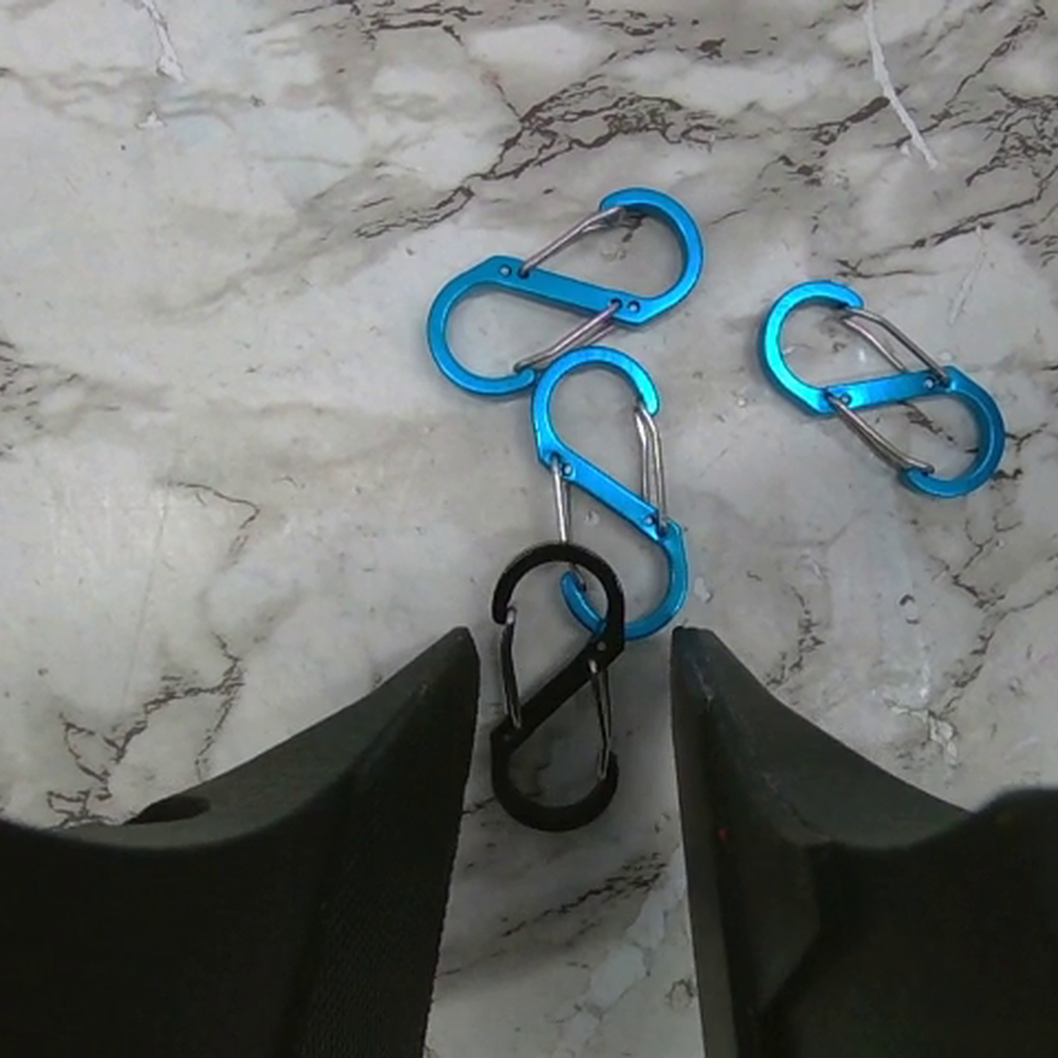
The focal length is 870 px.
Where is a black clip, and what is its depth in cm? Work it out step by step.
Position in the image: (591, 662)
Edges: (555, 830), (560, 543)
Span in pixels = √((560 − 555)² + (830 − 543)²) = 287 px
Real span ≈ 5.1 cm
Distance from the camera = focal length × real span / span in pixels = 870 × 5.1 / 287 = 15.5 cm
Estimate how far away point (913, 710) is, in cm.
16.4
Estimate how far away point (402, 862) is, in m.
0.091
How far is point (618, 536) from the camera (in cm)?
15.6
